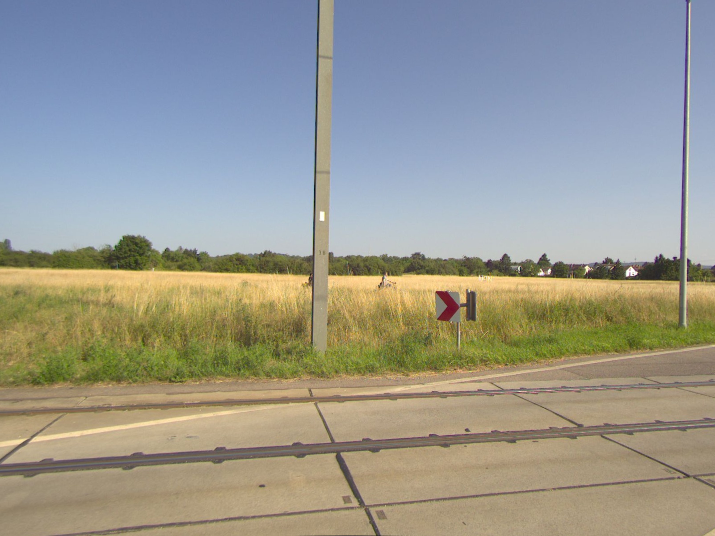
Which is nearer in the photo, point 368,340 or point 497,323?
point 368,340

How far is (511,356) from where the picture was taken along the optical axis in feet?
24.8

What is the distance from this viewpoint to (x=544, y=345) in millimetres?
8149

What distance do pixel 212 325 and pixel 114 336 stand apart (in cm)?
157

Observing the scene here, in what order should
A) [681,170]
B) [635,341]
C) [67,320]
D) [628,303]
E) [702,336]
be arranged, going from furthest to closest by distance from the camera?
[628,303] → [681,170] → [702,336] → [635,341] → [67,320]

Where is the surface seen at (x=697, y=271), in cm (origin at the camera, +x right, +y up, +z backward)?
(1028, -10, -1343)

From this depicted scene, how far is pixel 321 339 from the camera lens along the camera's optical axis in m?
6.94

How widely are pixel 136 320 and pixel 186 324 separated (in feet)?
2.60

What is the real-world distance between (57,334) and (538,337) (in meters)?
8.49

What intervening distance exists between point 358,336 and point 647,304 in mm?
9823

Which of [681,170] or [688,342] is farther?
[681,170]

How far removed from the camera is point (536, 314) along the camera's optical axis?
36.4 ft

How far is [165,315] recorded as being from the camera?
775cm

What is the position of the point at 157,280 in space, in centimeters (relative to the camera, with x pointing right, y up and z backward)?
(-901, -53, -1973)

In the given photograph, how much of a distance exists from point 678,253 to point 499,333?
19.6 feet

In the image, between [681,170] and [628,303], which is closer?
[681,170]

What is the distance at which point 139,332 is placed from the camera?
24.0 ft

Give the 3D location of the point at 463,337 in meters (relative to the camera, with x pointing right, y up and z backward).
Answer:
(2.08, -1.31, -8.69)

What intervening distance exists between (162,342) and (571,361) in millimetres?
6922

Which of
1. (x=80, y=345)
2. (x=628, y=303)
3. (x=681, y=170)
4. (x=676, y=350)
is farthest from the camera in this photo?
(x=628, y=303)

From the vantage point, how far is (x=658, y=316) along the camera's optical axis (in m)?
12.5

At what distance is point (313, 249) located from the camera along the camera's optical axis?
692cm

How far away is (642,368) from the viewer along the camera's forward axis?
717 cm
